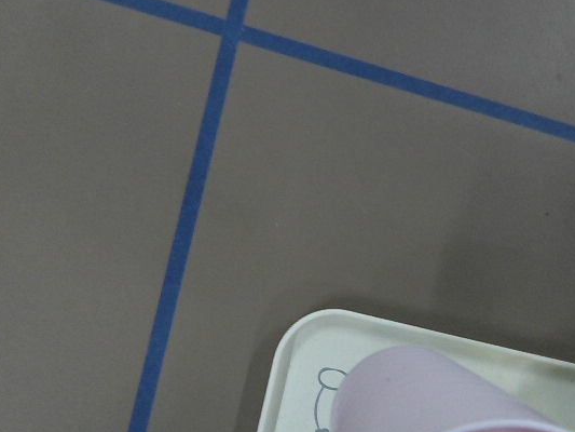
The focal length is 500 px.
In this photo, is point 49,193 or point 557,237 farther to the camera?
point 557,237

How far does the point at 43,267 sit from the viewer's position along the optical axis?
27.9 centimetres

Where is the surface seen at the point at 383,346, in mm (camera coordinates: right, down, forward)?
(57, 78, 298)

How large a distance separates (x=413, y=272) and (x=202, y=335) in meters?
0.131

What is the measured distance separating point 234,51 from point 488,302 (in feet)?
0.710

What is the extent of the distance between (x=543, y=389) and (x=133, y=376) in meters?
0.248

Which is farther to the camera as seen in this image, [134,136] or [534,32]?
[534,32]

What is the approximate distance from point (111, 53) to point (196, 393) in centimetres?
19.8

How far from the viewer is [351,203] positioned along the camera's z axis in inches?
11.81

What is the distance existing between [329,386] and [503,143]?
0.184 m

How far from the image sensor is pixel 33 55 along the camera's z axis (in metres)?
0.281

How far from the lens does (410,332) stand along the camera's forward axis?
294mm

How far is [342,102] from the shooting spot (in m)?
0.301

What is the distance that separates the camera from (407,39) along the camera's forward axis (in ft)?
1.006

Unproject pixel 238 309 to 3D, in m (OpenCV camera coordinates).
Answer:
(-0.028, 0.054, 0.290)

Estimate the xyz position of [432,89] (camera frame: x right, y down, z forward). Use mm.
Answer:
(89, -78, 308)

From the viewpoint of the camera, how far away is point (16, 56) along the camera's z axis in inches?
11.03

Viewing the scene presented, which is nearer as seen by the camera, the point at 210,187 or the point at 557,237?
the point at 210,187

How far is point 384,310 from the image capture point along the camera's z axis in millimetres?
300

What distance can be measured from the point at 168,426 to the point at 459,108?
255mm

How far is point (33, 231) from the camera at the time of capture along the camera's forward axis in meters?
0.279
